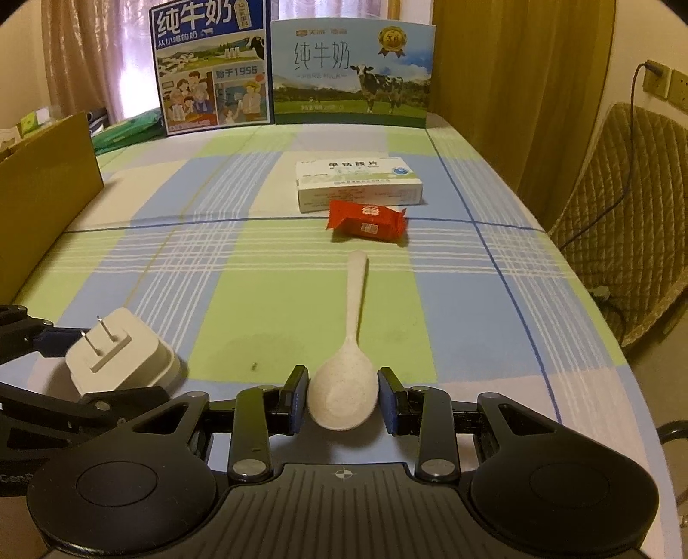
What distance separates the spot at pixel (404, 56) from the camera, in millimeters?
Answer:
420 millimeters
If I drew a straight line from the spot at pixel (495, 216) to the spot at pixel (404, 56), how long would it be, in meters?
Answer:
0.341 meters
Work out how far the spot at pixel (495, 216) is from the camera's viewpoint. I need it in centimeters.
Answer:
31.0 centimeters
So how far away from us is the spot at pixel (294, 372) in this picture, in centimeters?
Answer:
12.9 centimeters
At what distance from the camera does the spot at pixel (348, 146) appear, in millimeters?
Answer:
433 millimeters
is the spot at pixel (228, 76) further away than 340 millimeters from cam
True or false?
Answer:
true
